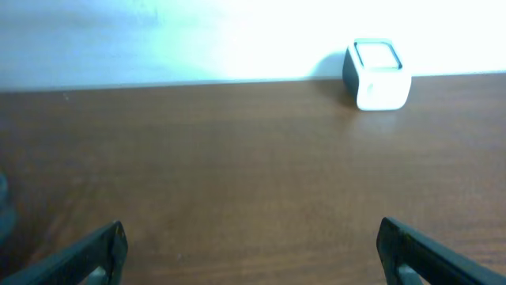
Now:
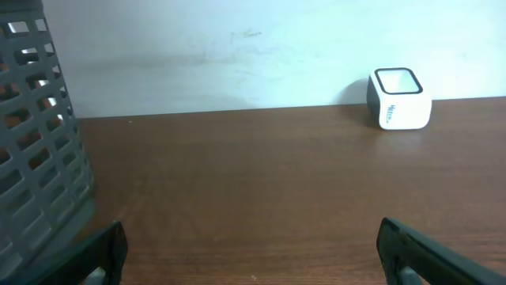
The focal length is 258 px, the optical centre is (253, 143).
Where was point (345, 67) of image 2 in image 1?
[321, 37]
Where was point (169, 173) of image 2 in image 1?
[117, 167]
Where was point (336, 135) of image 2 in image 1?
[311, 116]
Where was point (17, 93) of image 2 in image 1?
out of view
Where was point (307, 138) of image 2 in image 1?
[279, 120]
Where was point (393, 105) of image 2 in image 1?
[372, 84]
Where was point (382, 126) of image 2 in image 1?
[359, 106]
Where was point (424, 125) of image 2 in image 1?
[402, 105]
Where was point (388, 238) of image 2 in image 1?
on the gripper
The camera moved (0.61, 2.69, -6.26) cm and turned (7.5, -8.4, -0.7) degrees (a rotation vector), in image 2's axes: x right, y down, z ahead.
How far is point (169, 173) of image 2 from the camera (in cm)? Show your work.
Match in image 1: (117, 167)
Lens distortion: small
Without the rotation = (117, 167) rotated by (-7.5, 8.4, 0.7) degrees = (160, 198)
Parallax in y = 198 - 173 = 25 px
Pixels from centre = 198 - 143 = 55 px
Depth = (focal length * move down - pixels from centre * move ahead) / parallax = (258 * 2.69 - 55 * (-6.26)) / 25 = (694.02 - (-344.3)) / 25 = 1038.32 / 25 = 41.5 cm
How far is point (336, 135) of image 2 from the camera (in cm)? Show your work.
Match in image 1: (311, 116)
Lens distortion: small
Without the rotation = (311, 116) rotated by (-7.5, 8.4, 0.7) degrees = (352, 150)
Parallax in x = 352 - 336 = 16 px
Pixels from centre = 352 - 253 = 99 px
Depth = (focal length * move right - pixels from centre * move ahead) / parallax = (258 * 0.61 - 99 * (-6.26)) / 16 = (157.38 - (-619.74)) / 16 = 777.12 / 16 = 48.6 cm
